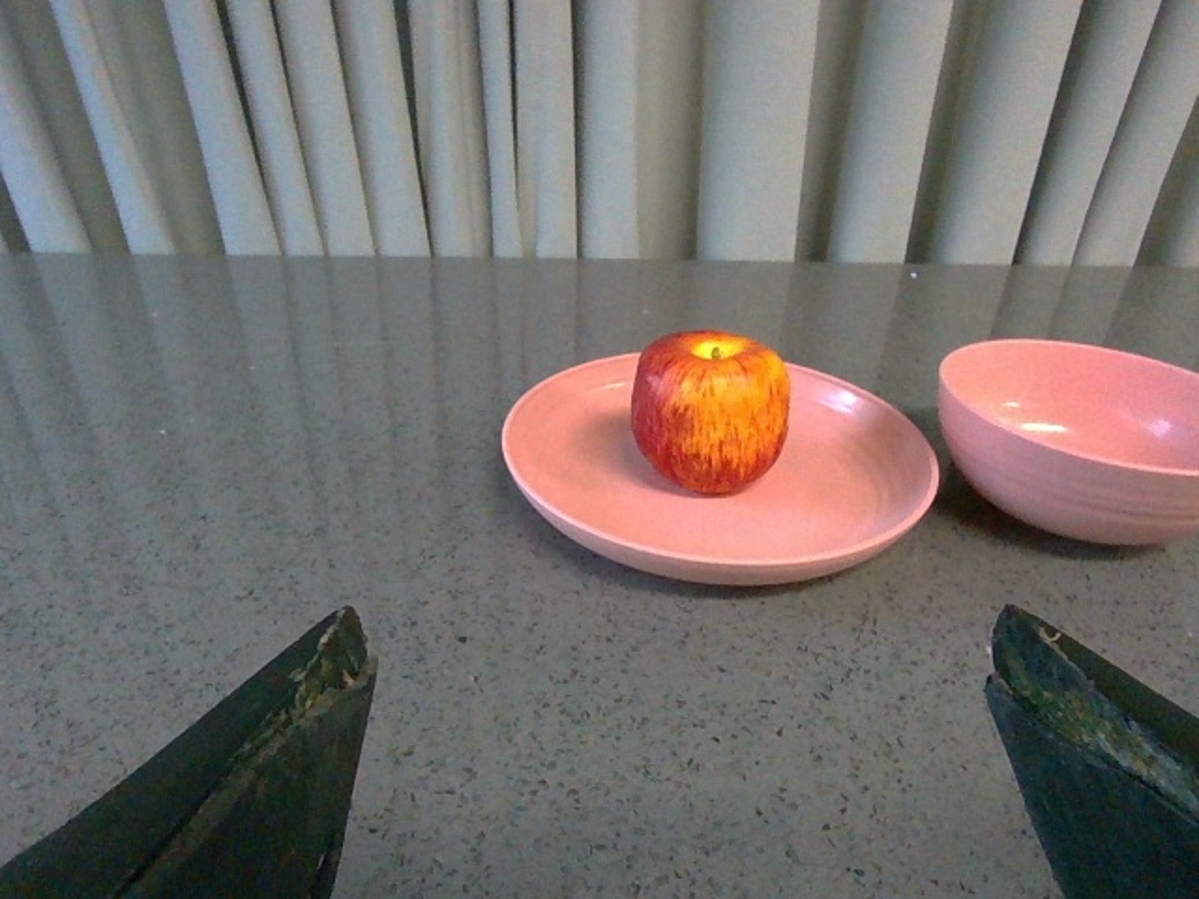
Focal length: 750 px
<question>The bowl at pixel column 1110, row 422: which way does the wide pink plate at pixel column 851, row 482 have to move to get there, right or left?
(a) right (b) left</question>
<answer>a</answer>
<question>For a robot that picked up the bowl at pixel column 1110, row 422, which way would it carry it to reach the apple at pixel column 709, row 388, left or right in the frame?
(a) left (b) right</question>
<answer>a</answer>
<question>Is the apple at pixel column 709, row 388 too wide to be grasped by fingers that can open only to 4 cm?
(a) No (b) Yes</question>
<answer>b</answer>
